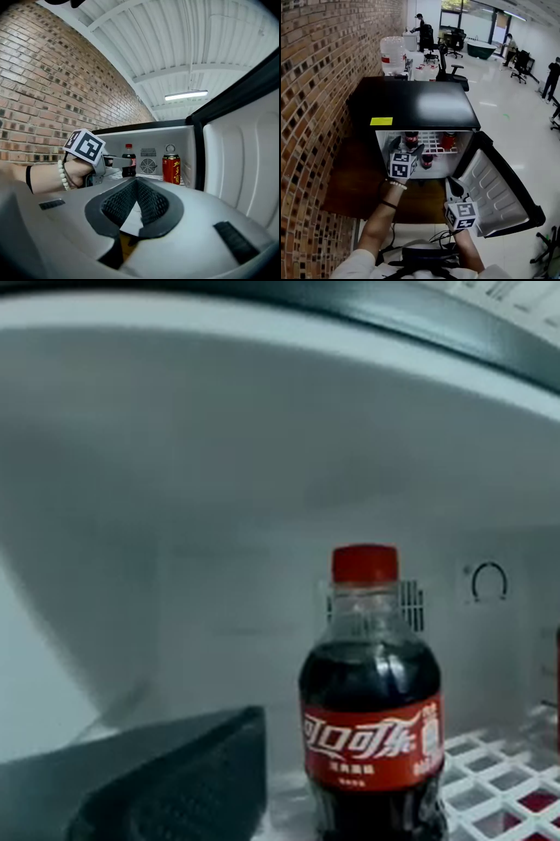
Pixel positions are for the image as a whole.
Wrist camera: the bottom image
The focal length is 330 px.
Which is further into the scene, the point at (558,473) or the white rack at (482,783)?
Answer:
The white rack at (482,783) lies farther out.
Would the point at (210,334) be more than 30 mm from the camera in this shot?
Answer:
Yes
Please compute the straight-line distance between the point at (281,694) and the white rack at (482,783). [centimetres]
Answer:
~15.6 cm
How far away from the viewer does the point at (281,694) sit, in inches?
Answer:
Roughly 9.7 in.
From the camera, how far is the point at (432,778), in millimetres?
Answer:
The depth is 107 mm.
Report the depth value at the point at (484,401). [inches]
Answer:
2.6 in, roughly.
